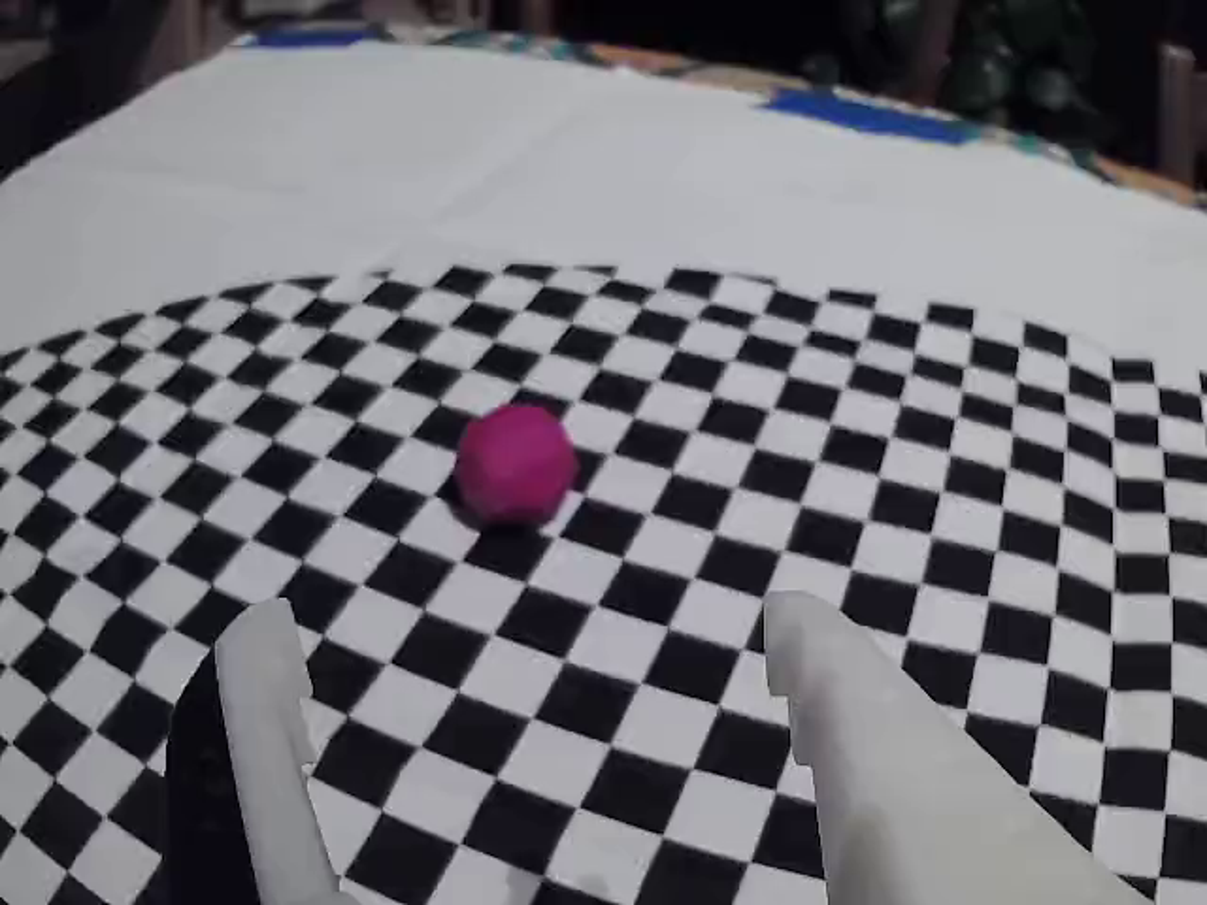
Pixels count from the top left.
the pink ball grasp width: 1.3 inches
range to the pink ball: 10.7 inches
